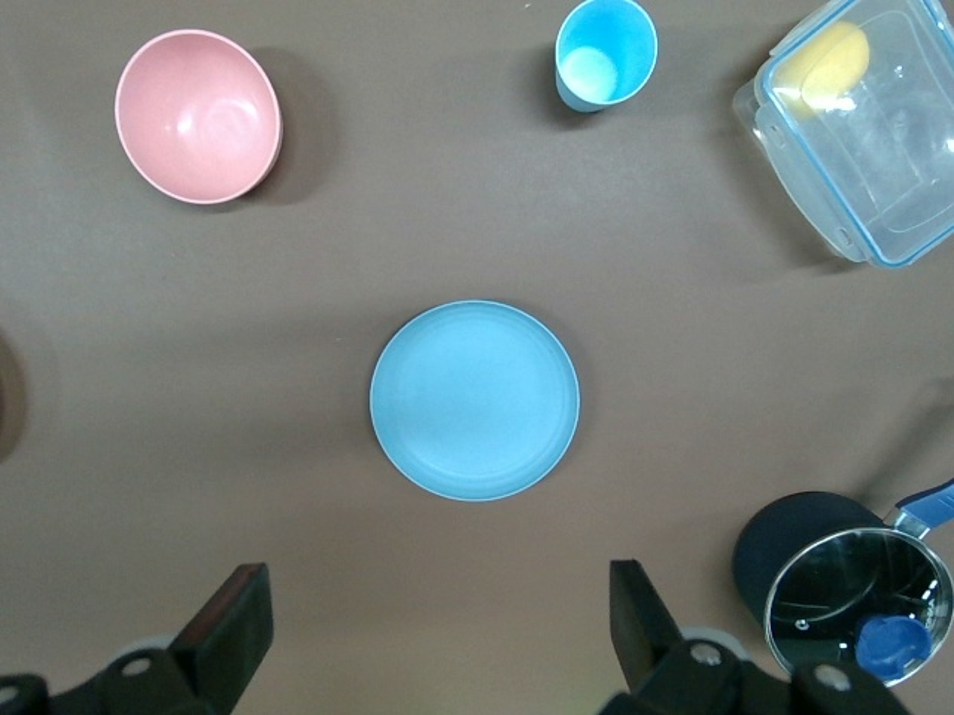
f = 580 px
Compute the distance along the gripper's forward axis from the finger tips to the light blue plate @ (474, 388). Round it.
Roughly 0.40 meters.

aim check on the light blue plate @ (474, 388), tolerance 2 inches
Yes.

